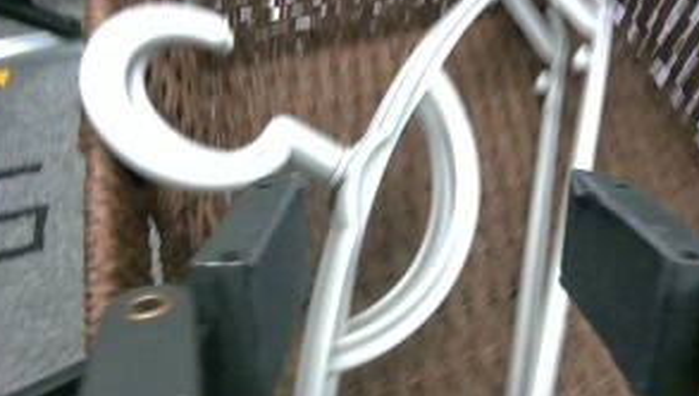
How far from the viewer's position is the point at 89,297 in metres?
0.133

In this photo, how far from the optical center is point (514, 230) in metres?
0.244

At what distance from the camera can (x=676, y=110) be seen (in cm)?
26.1

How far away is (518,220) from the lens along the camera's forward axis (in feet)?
0.806

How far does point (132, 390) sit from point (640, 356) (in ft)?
0.226

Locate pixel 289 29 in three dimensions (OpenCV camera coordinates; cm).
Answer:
(-3.4, -9.8, 30.1)

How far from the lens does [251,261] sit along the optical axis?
73mm

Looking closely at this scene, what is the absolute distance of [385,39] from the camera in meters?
0.306

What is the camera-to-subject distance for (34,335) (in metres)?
0.881

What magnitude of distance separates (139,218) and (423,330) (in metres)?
0.125

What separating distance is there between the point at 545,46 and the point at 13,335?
0.936m

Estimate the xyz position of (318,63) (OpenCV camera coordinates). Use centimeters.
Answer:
(-1.7, -7.8, 30.0)

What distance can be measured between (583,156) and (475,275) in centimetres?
8.3

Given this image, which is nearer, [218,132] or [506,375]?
[506,375]

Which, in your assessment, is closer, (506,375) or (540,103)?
(506,375)

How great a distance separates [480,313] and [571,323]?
0.132ft

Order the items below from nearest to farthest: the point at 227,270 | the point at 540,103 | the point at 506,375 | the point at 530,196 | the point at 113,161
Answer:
the point at 227,270 < the point at 113,161 < the point at 506,375 < the point at 530,196 < the point at 540,103

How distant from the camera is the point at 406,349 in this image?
0.728 feet

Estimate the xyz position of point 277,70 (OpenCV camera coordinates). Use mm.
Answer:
(-40, -74, 299)

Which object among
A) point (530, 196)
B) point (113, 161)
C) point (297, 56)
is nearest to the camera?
point (113, 161)

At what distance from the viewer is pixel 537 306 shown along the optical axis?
22.4 centimetres

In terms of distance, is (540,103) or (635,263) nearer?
(635,263)
